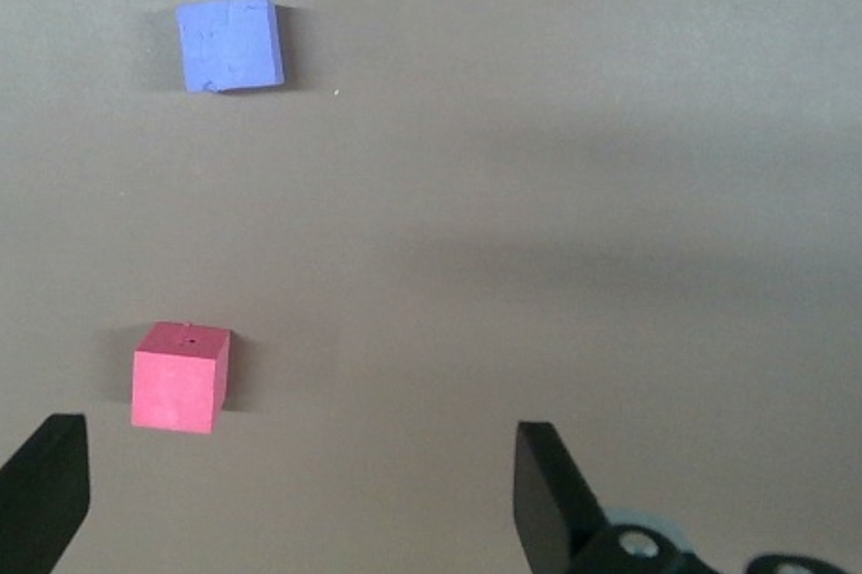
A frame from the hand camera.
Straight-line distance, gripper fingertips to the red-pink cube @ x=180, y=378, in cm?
roughly 38.8 centimetres
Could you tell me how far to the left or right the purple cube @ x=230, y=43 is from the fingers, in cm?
Something like 6.9 centimetres to the left.
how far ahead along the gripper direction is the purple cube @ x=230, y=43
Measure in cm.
Roughly 33.5 centimetres.
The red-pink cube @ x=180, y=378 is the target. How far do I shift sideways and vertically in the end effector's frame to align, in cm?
Go 11.2 centimetres to the left and 10.9 centimetres down.
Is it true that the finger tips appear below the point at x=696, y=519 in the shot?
No.
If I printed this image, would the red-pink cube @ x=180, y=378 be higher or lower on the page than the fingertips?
In the image, the red-pink cube @ x=180, y=378 appears higher than the fingertips.
